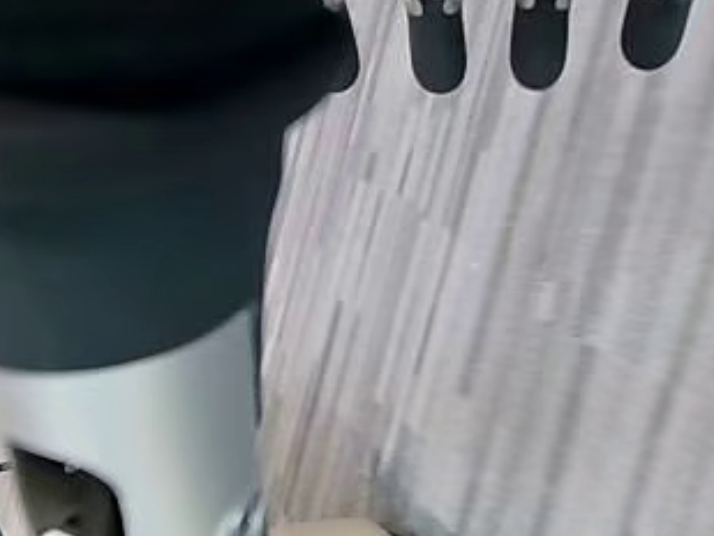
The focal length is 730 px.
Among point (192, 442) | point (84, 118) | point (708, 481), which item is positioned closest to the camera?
point (84, 118)

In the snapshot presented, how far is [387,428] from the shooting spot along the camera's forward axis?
3.803 ft

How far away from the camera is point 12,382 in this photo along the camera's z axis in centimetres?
6.9

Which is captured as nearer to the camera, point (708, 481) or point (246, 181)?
point (246, 181)

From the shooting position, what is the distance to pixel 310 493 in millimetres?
1324

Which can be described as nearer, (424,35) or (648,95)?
(424,35)

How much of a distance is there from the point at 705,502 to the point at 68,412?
76.7 centimetres

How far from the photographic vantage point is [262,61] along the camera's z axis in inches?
2.46

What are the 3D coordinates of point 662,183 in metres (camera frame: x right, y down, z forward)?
(0.339, -0.095, 0.785)

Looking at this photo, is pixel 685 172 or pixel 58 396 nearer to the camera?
pixel 58 396

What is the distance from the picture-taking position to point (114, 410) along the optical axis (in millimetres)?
71

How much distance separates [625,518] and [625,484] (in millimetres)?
35

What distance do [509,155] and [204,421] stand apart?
0.97m

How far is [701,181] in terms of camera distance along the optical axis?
74.2 cm

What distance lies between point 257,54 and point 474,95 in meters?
1.06

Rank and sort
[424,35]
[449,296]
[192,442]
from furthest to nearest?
[449,296], [424,35], [192,442]

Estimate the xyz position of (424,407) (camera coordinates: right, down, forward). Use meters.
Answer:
(0.101, 0.205, 1.091)

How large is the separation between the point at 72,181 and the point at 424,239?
3.595 ft

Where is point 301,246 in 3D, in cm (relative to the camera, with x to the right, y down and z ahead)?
(-11.0, -4.8, 148.7)

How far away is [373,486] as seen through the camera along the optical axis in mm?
1170

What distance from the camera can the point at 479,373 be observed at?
100.1 centimetres

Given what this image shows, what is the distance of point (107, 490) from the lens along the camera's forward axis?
0.253ft
